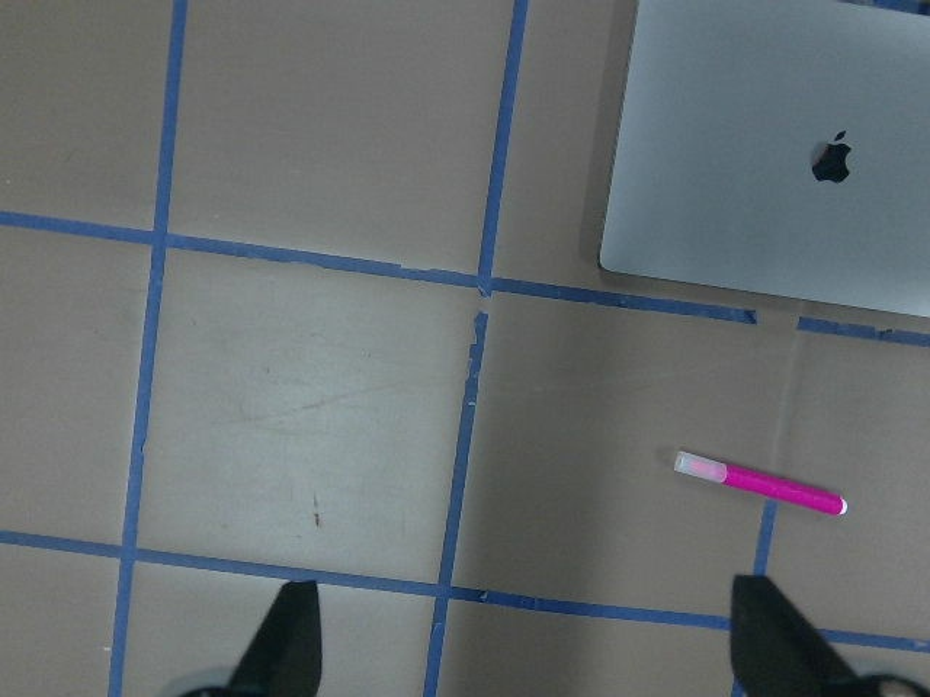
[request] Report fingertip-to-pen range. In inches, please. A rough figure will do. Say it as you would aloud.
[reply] sixteen inches
